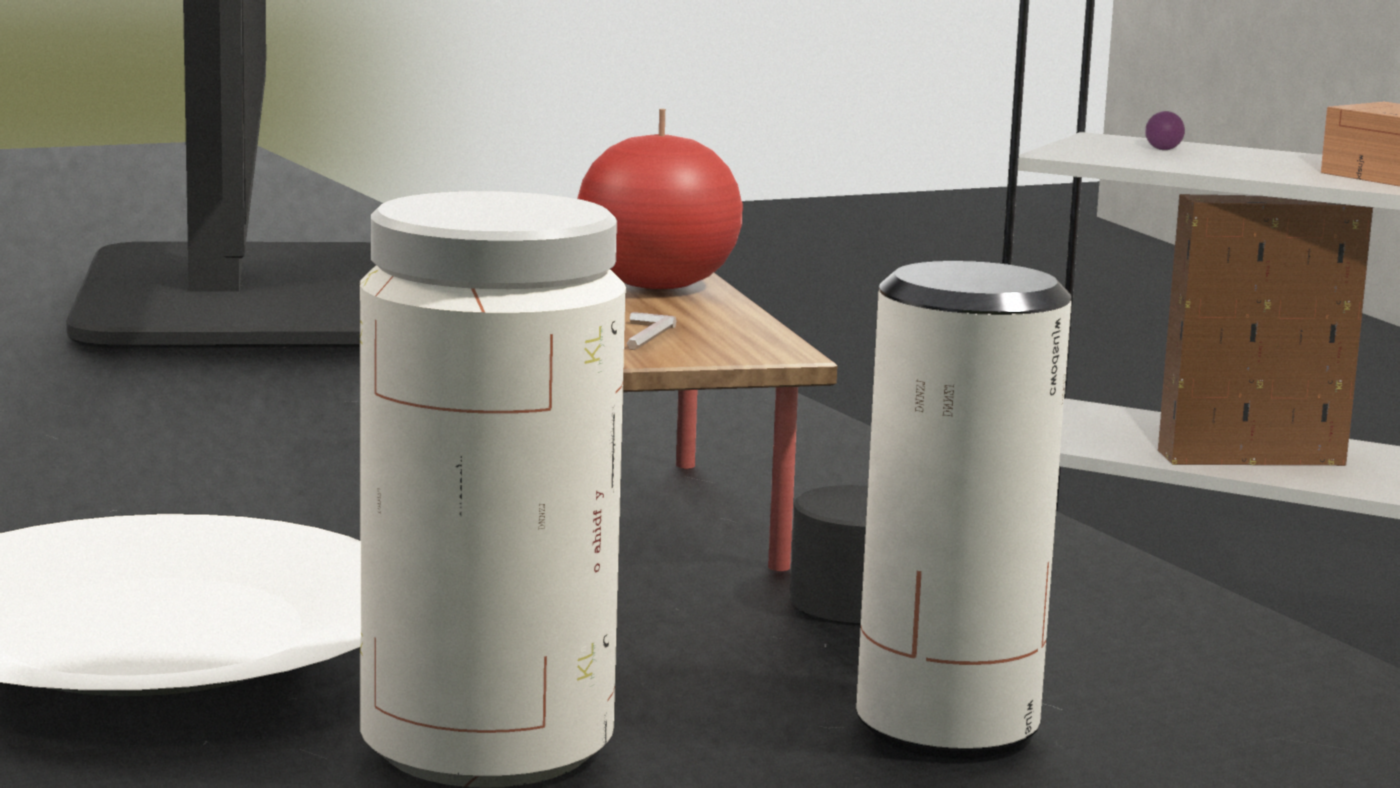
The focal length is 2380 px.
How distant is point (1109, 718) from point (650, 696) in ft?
0.447

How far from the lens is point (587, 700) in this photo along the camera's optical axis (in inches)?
25.35

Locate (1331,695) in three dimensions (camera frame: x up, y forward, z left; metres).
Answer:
(-0.092, 0.729, -0.194)

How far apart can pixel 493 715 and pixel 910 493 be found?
129 millimetres

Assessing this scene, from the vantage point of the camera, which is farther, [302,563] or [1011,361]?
[302,563]

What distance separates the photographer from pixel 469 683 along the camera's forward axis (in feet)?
2.057

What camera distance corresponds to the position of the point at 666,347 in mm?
815

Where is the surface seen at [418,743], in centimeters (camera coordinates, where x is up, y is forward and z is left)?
(-9.3, 63.5, 7.5)

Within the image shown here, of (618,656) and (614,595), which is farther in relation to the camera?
(618,656)

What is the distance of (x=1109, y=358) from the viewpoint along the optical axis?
446.6 centimetres

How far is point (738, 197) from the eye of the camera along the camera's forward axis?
0.900 m

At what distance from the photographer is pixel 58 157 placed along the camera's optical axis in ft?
5.445

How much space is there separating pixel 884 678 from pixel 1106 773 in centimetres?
6.7

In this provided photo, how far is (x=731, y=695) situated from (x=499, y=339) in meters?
0.162

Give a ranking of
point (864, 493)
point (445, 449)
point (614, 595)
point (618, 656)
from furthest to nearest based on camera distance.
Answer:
point (864, 493) → point (618, 656) → point (614, 595) → point (445, 449)

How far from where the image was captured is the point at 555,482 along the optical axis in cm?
61.9

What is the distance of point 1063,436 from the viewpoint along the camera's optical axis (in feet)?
8.610
